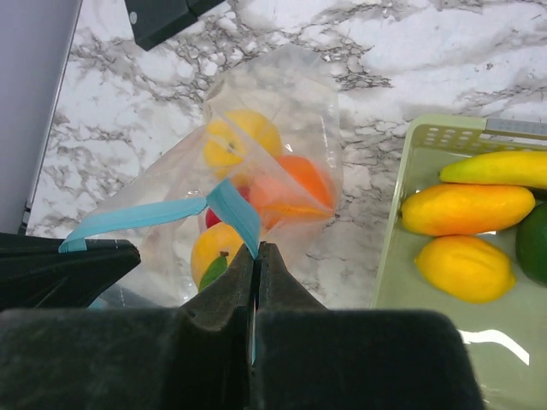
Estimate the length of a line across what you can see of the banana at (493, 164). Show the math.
Physical span ≈ 2.9 cm
Opposite edges: (492, 183), (494, 152)
Span in the image = √((494 − 492)² + (183 − 152)²) = 31 px
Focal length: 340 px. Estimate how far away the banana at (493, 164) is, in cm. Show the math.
Depth = focal length × physical span / span in the image = 340 × 2.9 / 31 = 31.8 cm
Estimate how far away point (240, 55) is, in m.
0.472
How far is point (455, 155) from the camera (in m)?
0.373
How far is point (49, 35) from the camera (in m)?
0.600
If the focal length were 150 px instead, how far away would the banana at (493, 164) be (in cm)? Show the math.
Depth = focal length × physical span / span in the image = 150 × 2.9 / 31 = 14.0 cm
